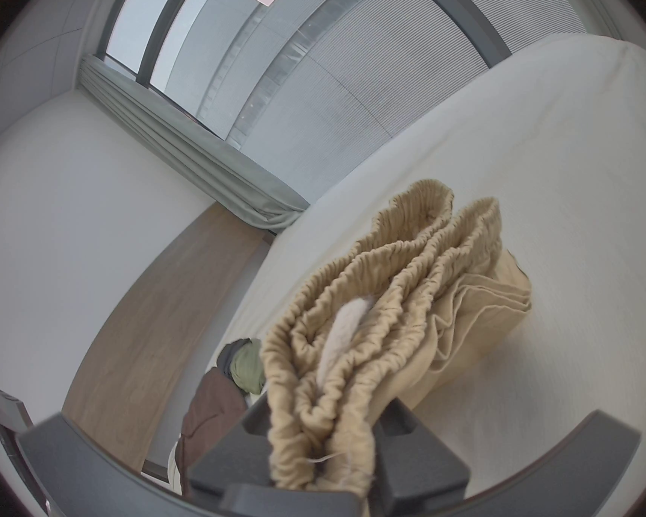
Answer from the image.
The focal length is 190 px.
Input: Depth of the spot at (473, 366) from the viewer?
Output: 11.3 cm
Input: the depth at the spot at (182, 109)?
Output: 87.4 cm
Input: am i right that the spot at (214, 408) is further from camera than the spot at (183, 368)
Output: No
